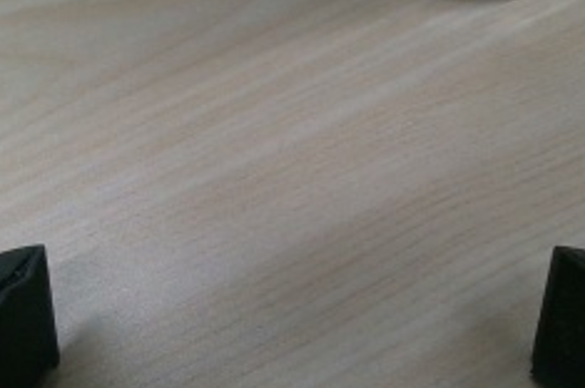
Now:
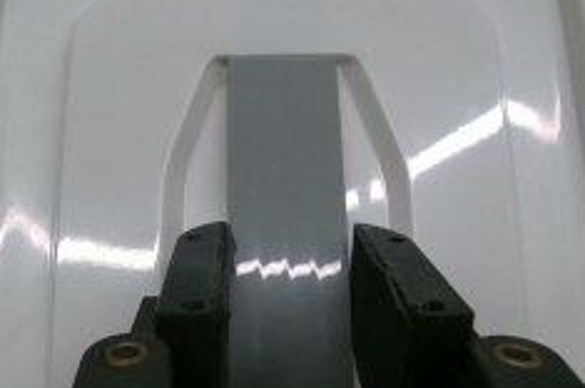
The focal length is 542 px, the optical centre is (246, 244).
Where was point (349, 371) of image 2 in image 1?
moved
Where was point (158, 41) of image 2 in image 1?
out of view
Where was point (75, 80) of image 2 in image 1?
out of view
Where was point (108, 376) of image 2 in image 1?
on the gripper
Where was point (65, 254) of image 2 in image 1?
out of view
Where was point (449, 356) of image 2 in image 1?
on the gripper
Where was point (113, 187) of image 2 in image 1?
out of view
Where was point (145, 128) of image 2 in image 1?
out of view
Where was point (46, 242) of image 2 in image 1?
out of view
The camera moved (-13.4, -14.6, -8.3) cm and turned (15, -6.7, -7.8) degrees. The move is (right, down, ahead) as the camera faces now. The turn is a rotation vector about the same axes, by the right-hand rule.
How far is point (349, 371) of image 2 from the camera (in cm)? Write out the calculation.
Same point in image 1: it moved, so can't triangulate
Depth ≈ 9.8 cm
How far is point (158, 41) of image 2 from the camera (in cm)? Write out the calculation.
Same point in image 1: out of view, so can't triangulate
Depth ≈ 14.1 cm
